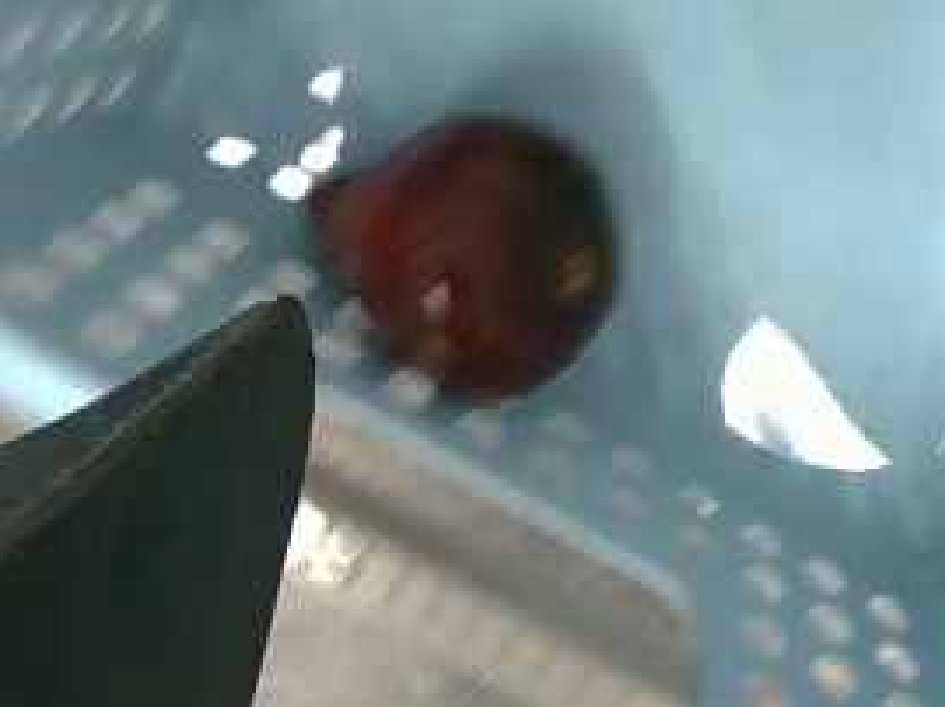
**So how far away from us is the dark maroon fruit seen at (477, 257) in this picture?**
23.1 centimeters

**Width of the dark maroon fruit seen at (477, 257) please.**
4.7 centimeters

